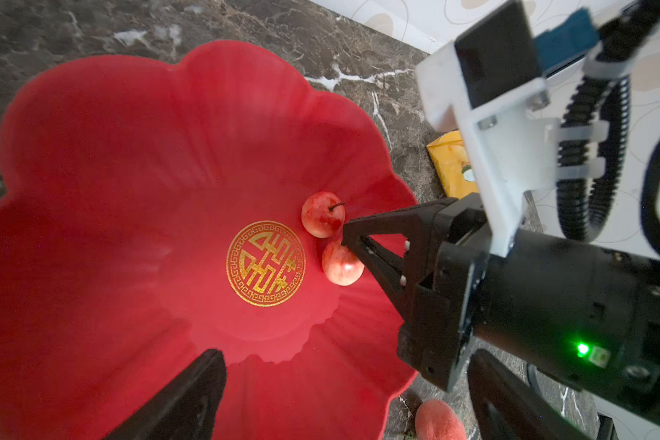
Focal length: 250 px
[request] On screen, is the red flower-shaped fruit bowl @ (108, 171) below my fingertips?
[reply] No
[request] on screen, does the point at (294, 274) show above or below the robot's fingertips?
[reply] Above
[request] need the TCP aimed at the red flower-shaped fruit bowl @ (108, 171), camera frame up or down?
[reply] Up
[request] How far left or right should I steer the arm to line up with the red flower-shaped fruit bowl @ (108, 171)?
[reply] Left: 12.0 cm
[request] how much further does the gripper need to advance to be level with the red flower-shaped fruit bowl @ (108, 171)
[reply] 6.1 cm
